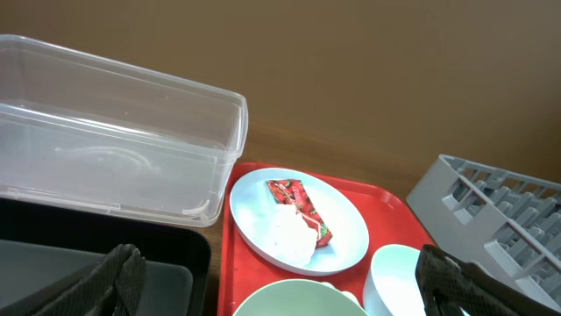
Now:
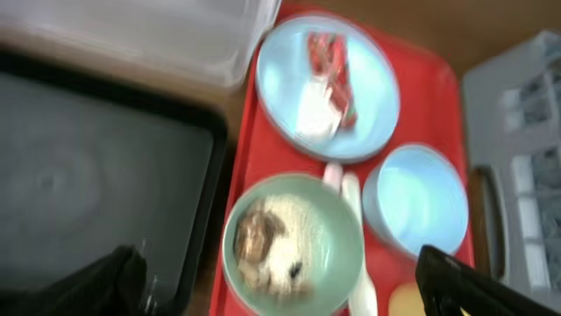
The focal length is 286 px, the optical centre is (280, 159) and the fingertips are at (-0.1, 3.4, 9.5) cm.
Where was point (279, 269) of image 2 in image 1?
out of view
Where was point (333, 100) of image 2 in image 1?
[305, 223]
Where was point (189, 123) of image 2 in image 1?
[165, 262]
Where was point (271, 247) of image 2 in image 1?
out of view
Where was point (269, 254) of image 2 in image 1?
out of view
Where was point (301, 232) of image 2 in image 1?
out of view
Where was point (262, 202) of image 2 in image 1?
out of view
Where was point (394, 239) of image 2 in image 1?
out of view
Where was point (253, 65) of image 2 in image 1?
[226, 202]
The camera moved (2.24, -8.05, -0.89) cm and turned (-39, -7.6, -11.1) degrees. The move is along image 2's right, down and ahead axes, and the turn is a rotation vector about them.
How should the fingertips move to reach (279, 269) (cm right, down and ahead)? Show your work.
Match in image 1: out of view, so can't triangulate
Depth by eye ≈ 26.7 cm
Right of the camera = (x − centre x) × depth ÷ focal length = (279 − 280) × 26.7 ÷ 286 = -0.1 cm
Down from the camera = (y − centre y) × depth ÷ focal length = (269 − 159) × 26.7 ÷ 286 = 10.3 cm
From the fingertips = (right, down, depth) − fingertips = (-0.1, 10.3, 26.7) − (-0.1, 3.4, 9.5) = (0.0, 6.9, 17.2) cm
Between the fingers? no
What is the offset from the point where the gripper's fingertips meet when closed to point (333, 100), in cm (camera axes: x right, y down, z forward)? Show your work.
Match in image 1: (305, 223)
Lens distortion: small
Without the rotation = (305, 223) rotated by (39, 7.6, 11.1) degrees = (356, 26)
Disparity in y = 26 − 100 = -74 px
Pixels from centre = 26 − 159 = -133 px
Depth = (focal length × move down − pixels from centre × move ahead) ÷ disparity = (286 × (-8.05) − (-133) × (-0.89)) ÷ (-74) = (-2302.3 − 118.37) ÷ (-74) = -2420.67 ÷ (-74) = 32.7 cm
Right of the camera = (x − centre x) × depth ÷ focal length = (333 − 280) × 32.7 ÷ 286 = 6.1 cm
Down from the camera = (y − centre y) × depth ÷ focal length = (100 − 159) × 32.7 ÷ 286 = -6.7 cm
From the fingertips = (right, down, depth) − fingertips = (6.1, -6.7, 32.7) − (-0.1, 3.4, 9.5) = (6.2, -10.1, 23.2) cm
Between the fingers? no
